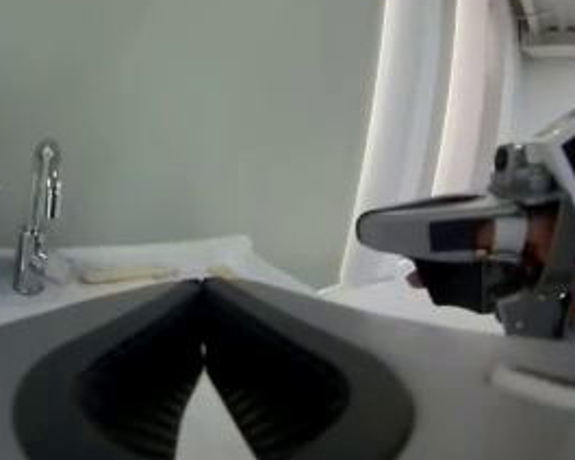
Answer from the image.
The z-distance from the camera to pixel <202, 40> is 69.3cm.
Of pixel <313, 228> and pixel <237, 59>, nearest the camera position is pixel <237, 59>.
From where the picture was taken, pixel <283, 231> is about 118.6cm away.
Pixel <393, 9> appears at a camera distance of 127.8cm.
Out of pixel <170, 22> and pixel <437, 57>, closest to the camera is pixel <170, 22>.
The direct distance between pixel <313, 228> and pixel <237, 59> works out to 73.3cm.
